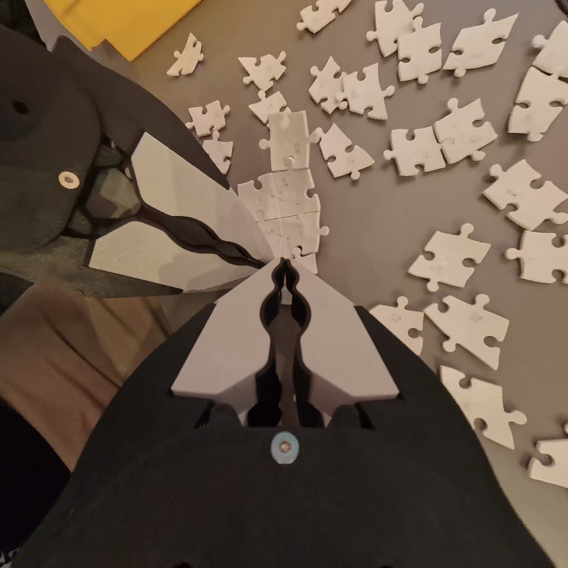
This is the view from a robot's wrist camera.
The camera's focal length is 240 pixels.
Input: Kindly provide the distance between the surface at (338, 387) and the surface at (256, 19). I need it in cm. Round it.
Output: 28 cm
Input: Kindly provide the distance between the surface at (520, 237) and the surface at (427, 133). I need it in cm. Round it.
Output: 8 cm
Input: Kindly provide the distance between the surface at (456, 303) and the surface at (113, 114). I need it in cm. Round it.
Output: 18 cm
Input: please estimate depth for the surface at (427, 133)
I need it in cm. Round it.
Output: 14 cm
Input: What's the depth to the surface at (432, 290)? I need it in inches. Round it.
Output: 5 in
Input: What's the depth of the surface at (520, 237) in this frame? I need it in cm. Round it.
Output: 12 cm
